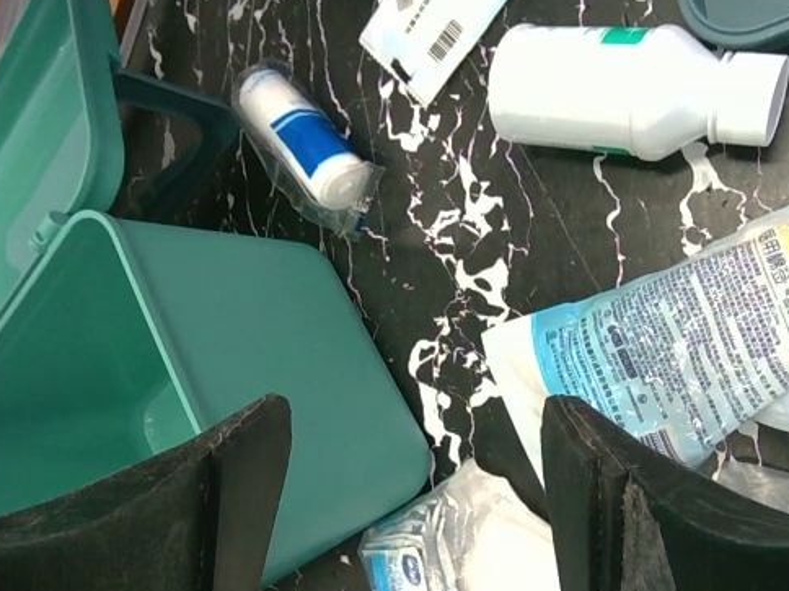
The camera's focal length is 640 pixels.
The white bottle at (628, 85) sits 21.4 cm from the camera.
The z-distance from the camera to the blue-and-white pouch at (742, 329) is 21.3 cm.
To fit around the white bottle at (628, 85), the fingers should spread 4.3 cm.
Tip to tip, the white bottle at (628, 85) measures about 10.2 cm.
